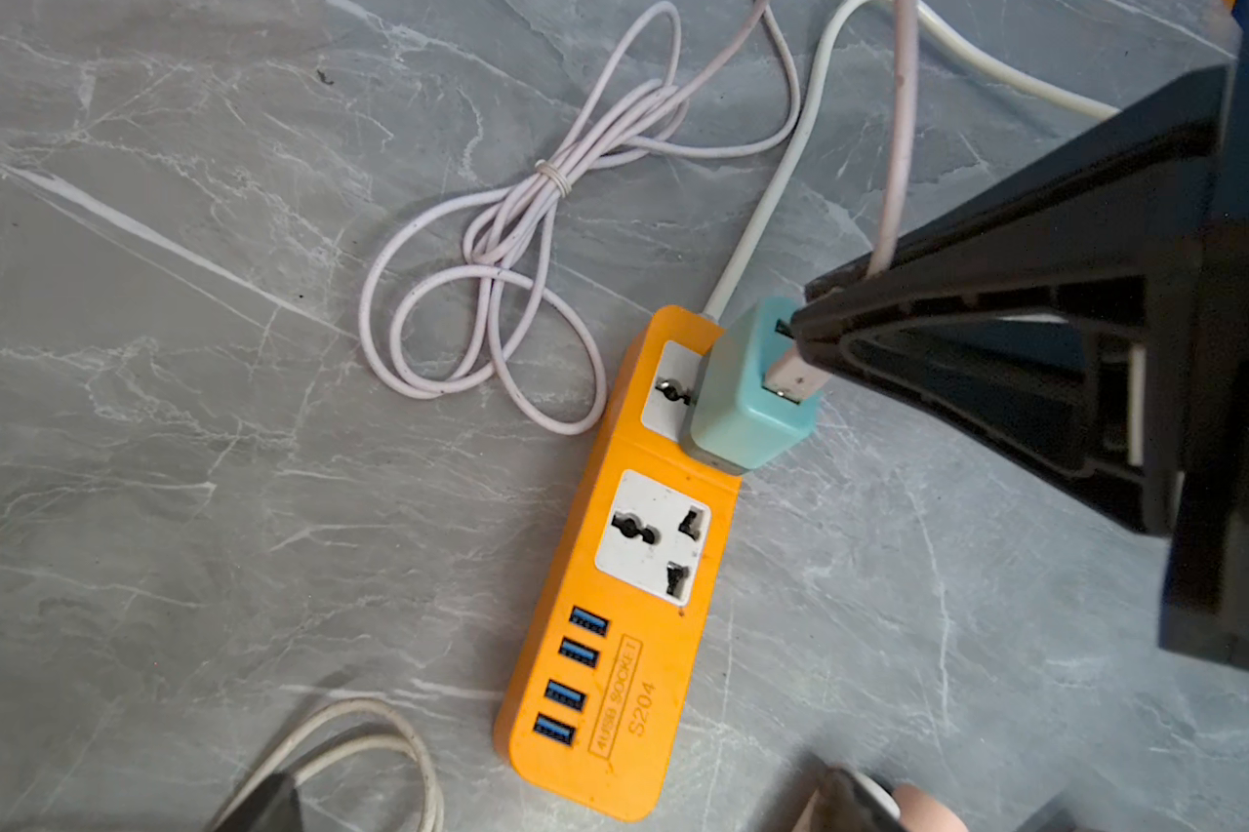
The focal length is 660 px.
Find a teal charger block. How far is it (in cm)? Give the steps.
Location: (747, 423)
Opposite edges: (739, 471), (783, 296)
Size in the image = √((783 − 739)² + (471 − 296)²) = 180 px
Actual size ≈ 5.5 cm
Depth = focal length × actual size ÷ size in the image = 660 × 5.5 ÷ 180 = 20.2 cm
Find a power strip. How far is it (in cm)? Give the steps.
Location: (591, 711)
Opposite edges: (564, 533), (713, 585)
Size in the image = √((713 − 564)² + (585 − 533)²) = 158 px
Actual size ≈ 5.2 cm
Depth = focal length × actual size ÷ size in the image = 660 × 5.2 ÷ 158 = 21.7 cm
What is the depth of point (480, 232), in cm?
26.9
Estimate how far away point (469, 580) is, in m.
0.229
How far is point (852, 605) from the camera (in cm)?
25.9
